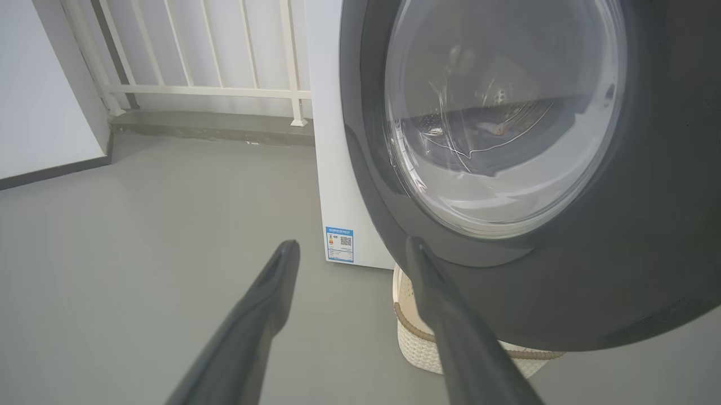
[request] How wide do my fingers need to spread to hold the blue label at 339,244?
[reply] 7 centimeters
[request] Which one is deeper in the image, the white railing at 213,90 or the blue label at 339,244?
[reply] The white railing
